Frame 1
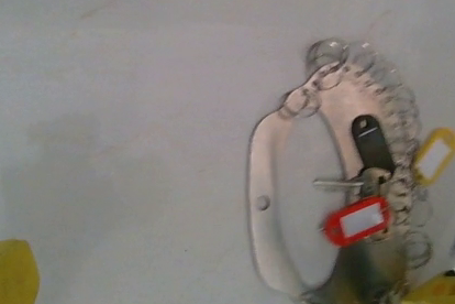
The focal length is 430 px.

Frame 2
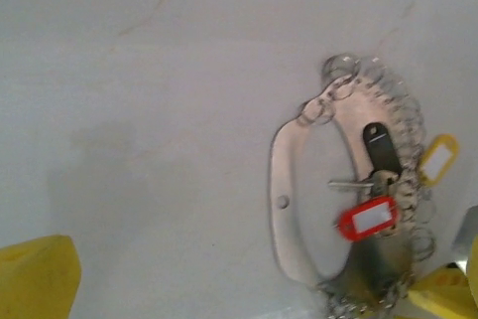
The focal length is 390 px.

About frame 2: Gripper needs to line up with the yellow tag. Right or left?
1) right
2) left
1
